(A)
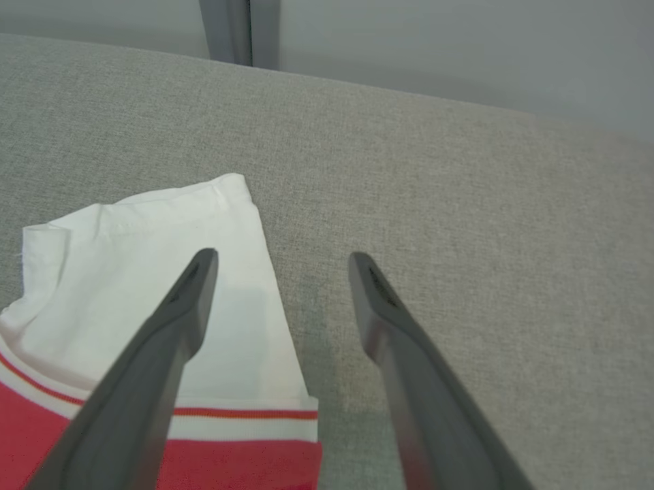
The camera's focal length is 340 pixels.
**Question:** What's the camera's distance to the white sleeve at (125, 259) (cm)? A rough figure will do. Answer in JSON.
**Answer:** {"estimate_cm": 15}

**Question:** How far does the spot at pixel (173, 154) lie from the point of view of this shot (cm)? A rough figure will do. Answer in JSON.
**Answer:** {"estimate_cm": 18}

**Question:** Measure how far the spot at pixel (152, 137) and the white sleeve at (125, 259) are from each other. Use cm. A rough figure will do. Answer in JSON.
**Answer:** {"estimate_cm": 8}

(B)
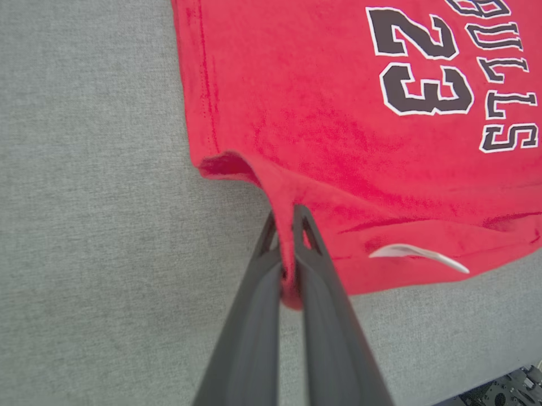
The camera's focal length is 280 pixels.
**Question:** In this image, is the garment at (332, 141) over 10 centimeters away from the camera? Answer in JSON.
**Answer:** {"estimate": true}

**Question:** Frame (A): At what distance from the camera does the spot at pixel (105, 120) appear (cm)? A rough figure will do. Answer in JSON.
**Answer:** {"estimate_cm": 18}

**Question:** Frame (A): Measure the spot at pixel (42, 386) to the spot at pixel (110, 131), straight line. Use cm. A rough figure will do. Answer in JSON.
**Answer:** {"estimate_cm": 14}

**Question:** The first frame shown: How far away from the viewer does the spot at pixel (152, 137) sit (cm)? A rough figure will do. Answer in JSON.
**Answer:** {"estimate_cm": 18}

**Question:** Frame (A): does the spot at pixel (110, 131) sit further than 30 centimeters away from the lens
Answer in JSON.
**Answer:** {"estimate": false}

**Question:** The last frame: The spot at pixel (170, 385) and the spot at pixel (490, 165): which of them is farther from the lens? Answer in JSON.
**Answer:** {"estimate": "spot at pixel (490, 165)"}

